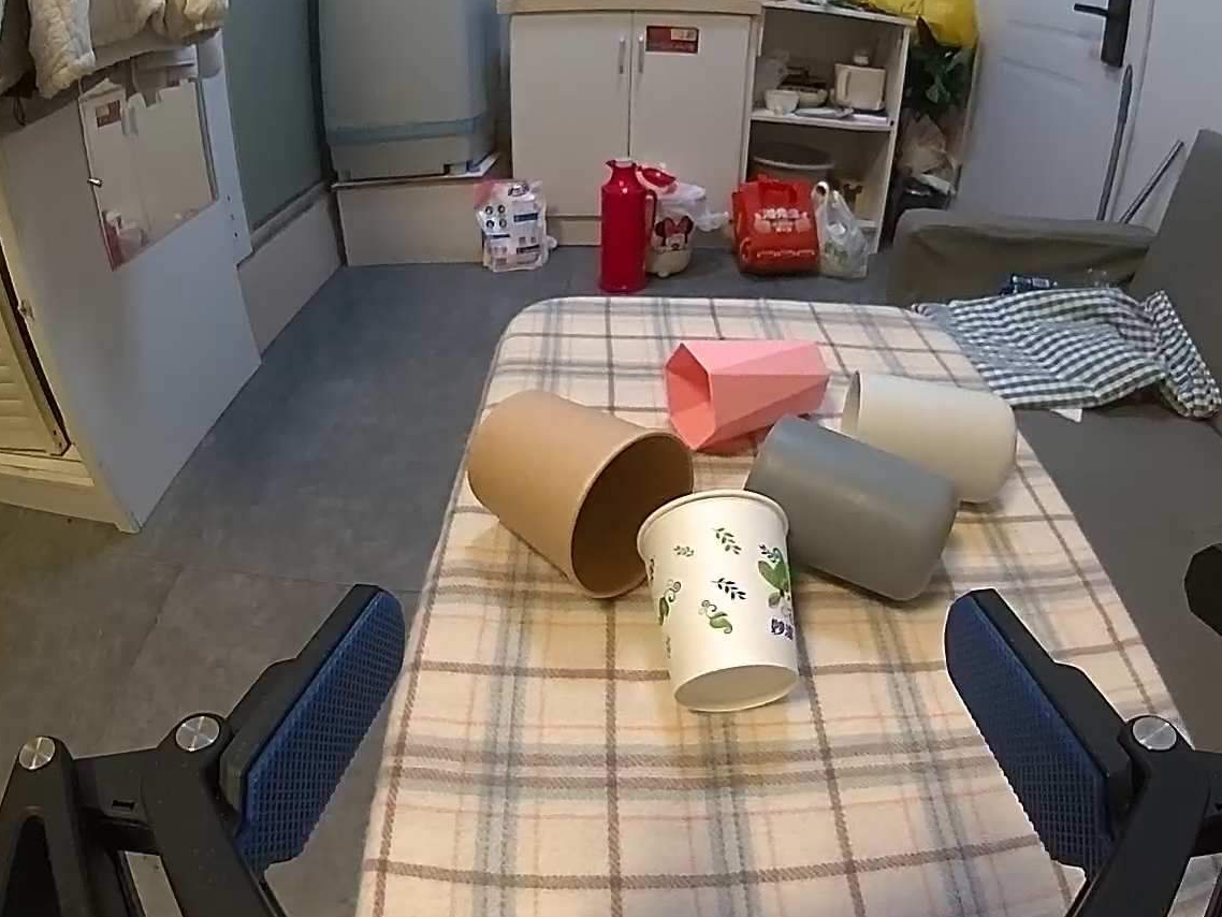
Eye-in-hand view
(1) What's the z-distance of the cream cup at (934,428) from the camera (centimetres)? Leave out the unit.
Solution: 36.2
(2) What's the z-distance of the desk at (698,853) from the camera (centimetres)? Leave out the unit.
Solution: 22.0
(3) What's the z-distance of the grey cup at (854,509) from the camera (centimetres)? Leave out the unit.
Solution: 31.0
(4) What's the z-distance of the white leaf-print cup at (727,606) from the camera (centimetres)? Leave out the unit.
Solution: 26.0
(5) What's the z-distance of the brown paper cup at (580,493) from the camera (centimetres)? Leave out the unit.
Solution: 28.1
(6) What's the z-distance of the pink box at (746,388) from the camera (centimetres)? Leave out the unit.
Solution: 40.9
